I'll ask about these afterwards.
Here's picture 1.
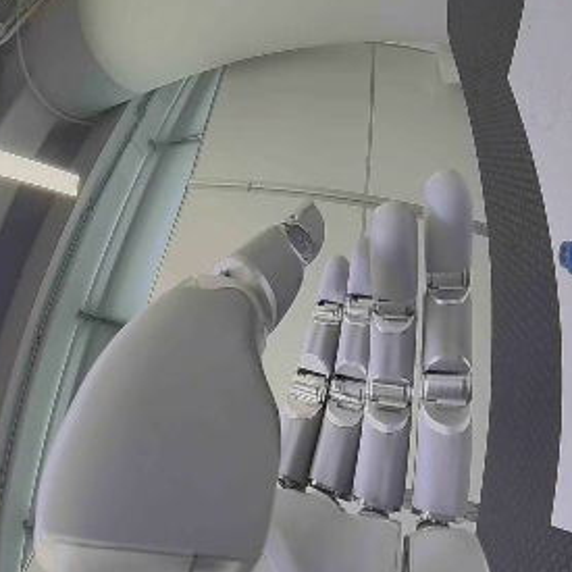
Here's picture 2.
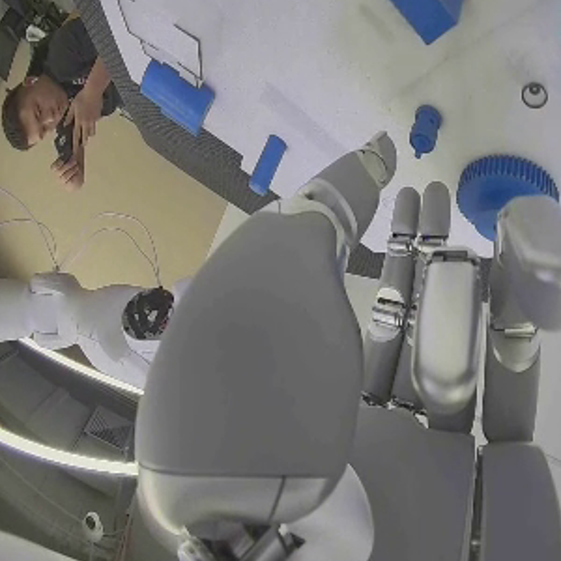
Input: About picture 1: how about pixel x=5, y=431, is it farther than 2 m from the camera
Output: No.
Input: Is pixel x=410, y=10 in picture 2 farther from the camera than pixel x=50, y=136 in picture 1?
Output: No.
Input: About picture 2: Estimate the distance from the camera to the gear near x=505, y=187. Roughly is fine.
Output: 0.1 m.
